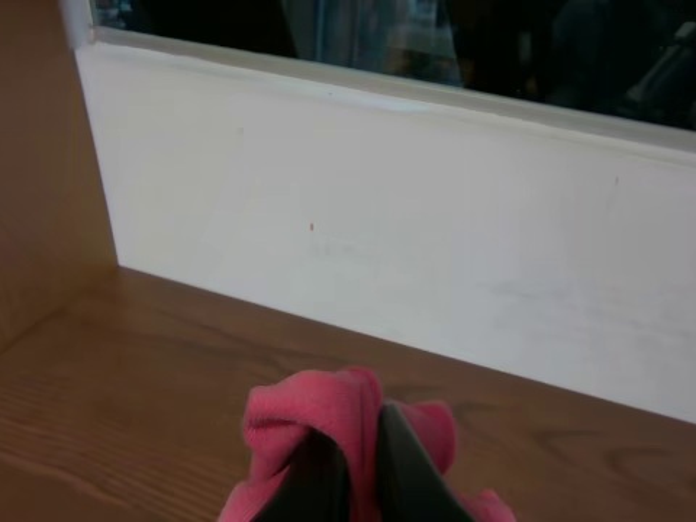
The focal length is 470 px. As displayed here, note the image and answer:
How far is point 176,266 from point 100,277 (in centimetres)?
13.1

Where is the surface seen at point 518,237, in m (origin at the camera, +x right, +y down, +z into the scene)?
(0.218, -0.031, 0.594)

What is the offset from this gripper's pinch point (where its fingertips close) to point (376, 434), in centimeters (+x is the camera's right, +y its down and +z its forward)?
(0.3, -0.4, -1.3)

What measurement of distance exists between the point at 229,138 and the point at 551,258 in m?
0.458

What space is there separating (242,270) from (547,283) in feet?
1.501

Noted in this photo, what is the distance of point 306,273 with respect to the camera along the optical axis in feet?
2.386

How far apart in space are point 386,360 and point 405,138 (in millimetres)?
327

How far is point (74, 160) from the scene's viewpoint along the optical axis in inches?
27.68

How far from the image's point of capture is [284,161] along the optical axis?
643 millimetres

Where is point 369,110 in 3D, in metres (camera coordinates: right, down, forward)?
(0.026, -0.183, 0.573)

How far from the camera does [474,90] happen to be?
573mm

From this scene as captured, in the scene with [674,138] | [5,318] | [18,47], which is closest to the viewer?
[674,138]

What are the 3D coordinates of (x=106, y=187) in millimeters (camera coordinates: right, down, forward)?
(-387, -118, 765)

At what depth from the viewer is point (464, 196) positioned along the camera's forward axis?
0.590m

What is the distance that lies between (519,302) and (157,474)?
0.497 m

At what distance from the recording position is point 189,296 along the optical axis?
2.607ft

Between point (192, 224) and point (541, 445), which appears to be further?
point (192, 224)

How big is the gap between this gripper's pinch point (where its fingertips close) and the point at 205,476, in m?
0.509

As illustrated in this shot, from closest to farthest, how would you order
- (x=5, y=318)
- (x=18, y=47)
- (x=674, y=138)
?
1. (x=674, y=138)
2. (x=18, y=47)
3. (x=5, y=318)

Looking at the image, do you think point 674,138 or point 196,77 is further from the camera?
point 196,77

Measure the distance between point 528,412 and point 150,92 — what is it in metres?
0.686

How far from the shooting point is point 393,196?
62.0cm

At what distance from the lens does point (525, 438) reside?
60.7 centimetres

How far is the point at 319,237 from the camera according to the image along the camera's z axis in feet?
2.258

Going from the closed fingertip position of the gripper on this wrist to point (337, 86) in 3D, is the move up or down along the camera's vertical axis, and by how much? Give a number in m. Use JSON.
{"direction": "up", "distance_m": 0.245}

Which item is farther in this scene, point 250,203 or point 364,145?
point 250,203

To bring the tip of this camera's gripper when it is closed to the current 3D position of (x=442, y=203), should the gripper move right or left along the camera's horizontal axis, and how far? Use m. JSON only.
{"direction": "right", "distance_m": 0.120}
